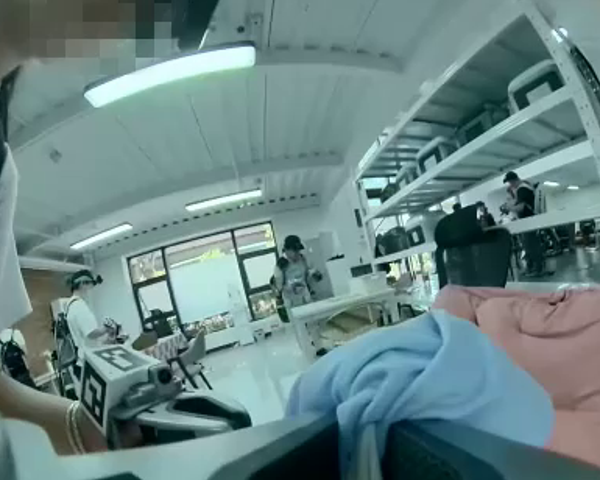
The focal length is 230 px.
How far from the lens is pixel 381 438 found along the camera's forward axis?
71mm

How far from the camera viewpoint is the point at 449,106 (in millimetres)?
1259

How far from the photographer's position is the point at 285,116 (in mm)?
2887

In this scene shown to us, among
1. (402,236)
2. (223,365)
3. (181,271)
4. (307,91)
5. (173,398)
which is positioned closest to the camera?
(173,398)

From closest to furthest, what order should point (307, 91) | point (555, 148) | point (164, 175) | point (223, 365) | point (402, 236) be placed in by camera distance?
point (555, 148), point (402, 236), point (307, 91), point (164, 175), point (223, 365)

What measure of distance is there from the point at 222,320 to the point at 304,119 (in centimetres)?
423.4

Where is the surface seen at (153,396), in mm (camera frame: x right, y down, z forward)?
(-170, 156, 210)

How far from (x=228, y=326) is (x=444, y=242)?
5.011m

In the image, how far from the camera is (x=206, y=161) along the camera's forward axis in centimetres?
341.3

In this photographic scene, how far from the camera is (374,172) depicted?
217.3cm

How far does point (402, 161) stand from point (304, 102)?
4.599ft

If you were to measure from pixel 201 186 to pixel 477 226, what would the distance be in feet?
12.070

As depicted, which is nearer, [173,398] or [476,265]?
[173,398]

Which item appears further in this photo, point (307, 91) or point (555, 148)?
point (307, 91)

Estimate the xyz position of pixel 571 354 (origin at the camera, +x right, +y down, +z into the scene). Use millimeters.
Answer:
(455, 170, 197)

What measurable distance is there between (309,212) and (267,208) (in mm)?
923

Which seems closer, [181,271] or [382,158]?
[382,158]

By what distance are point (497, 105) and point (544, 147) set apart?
1.357ft

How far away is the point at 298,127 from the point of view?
3144 millimetres

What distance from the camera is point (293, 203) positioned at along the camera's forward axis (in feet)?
17.746

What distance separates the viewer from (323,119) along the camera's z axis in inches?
120.50

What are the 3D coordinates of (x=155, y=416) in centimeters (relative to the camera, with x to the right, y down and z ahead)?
(-15.0, 15.5, 17.6)

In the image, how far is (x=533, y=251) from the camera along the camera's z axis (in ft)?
8.544
